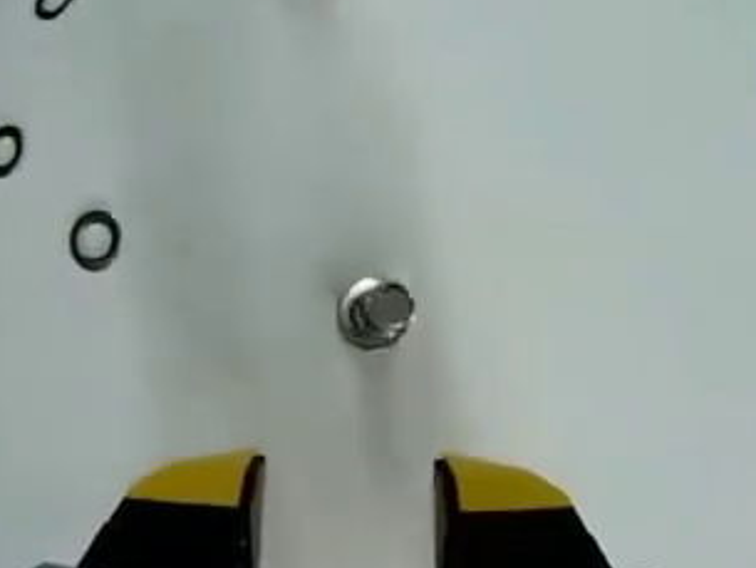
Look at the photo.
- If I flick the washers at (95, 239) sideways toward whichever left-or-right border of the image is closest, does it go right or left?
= left
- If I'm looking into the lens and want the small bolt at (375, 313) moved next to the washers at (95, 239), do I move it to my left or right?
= right
